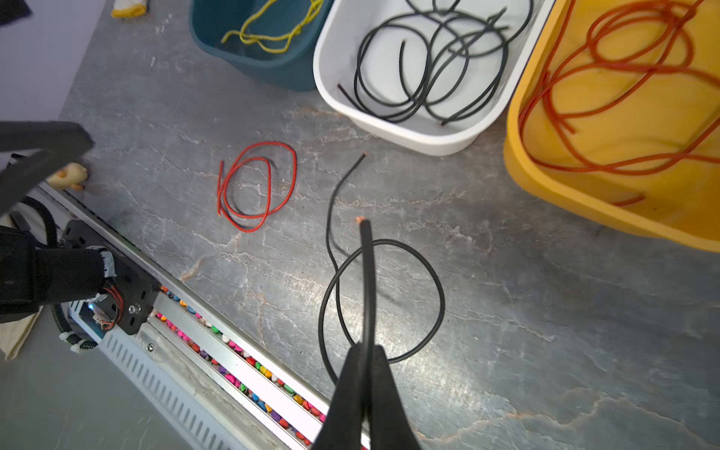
[request] I want to know how far the surface at (466, 70) is from the camera.
[reply] Around 24.5 centimetres
[request] am i right that the surface at (467, 363) is further from camera than the surface at (542, 15)
True or false?
[reply] True
[request] Tell me how far into the scene the surface at (410, 166) sits, measured from the camera.
[reply] Around 25.4 centimetres
[request] Along the viewing direction, how far away is the surface at (277, 40)?
[reply] Around 31.1 centimetres
[request] Along the viewing direction, how far away is the surface at (330, 352)?
[reply] Around 25.7 centimetres
